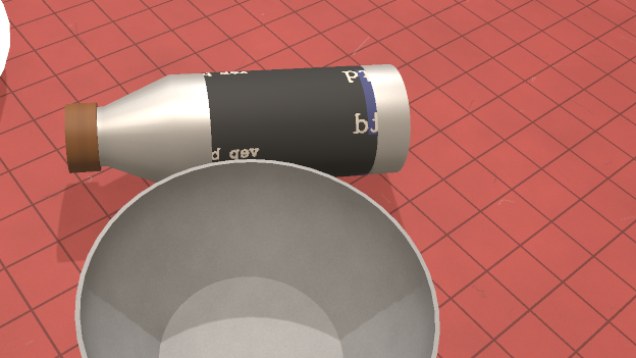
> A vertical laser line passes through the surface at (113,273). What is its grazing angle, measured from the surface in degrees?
approximately 25°
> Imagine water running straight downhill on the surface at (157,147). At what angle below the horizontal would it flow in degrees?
approximately 62°
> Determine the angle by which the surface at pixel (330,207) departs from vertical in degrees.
approximately 21°
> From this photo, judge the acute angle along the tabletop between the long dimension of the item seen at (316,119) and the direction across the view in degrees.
approximately 12°
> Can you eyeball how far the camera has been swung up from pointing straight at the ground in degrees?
approximately 42°
